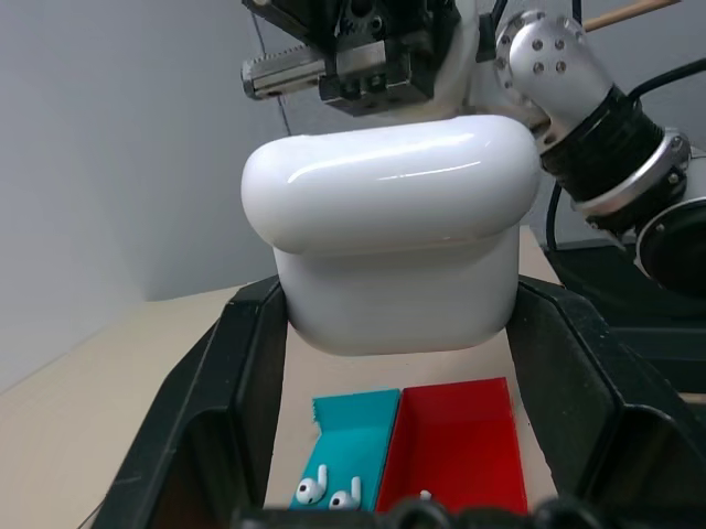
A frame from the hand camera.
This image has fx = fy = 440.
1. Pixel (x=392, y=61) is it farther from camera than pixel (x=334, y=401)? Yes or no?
No.
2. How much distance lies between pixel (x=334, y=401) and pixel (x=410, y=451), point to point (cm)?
6.6 cm.
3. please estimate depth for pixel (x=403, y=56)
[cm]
14.3 cm.
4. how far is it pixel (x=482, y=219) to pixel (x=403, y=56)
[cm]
9.5 cm.
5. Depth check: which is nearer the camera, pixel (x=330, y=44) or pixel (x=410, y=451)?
Pixel (x=330, y=44).
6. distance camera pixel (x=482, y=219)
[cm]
7.1 cm.
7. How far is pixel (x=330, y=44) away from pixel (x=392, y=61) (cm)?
2.1 cm.
